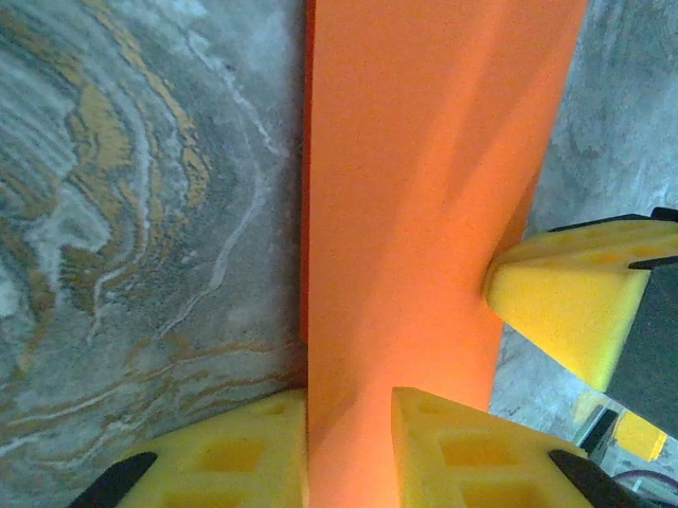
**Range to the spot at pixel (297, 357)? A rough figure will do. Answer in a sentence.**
Relative to the camera, the spot at pixel (297, 357) sits at a depth of 9 centimetres.

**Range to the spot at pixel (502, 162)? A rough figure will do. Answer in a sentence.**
Relative to the camera, the spot at pixel (502, 162) sits at a depth of 12 centimetres.

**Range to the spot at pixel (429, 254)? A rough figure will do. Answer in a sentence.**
Relative to the camera, the spot at pixel (429, 254) sits at a depth of 11 centimetres.

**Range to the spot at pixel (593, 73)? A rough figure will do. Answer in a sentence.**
Relative to the camera, the spot at pixel (593, 73) sits at a depth of 15 centimetres.

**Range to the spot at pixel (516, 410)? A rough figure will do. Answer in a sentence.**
Relative to the camera, the spot at pixel (516, 410) sits at a depth of 20 centimetres.

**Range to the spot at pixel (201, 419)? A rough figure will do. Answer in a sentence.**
Relative to the camera, the spot at pixel (201, 419) sits at a depth of 7 centimetres.

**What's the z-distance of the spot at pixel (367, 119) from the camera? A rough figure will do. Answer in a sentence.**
From where the picture was taken, the spot at pixel (367, 119) is about 8 centimetres away.

